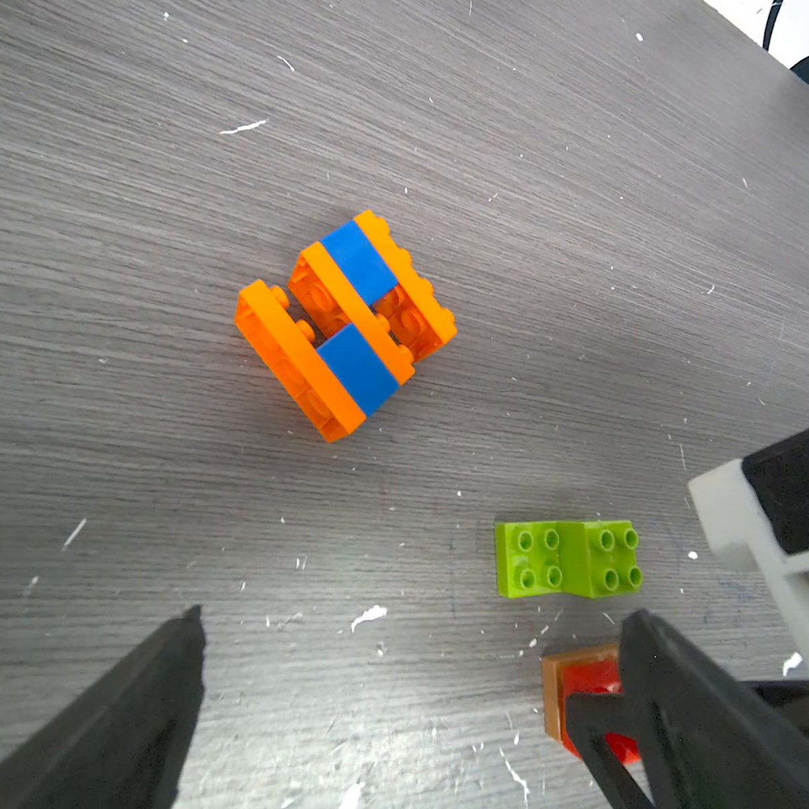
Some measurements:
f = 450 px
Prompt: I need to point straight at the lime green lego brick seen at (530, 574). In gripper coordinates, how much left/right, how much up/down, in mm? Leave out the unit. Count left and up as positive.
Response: (-61, -81)

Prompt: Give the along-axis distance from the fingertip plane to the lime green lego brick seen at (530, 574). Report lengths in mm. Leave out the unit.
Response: 92

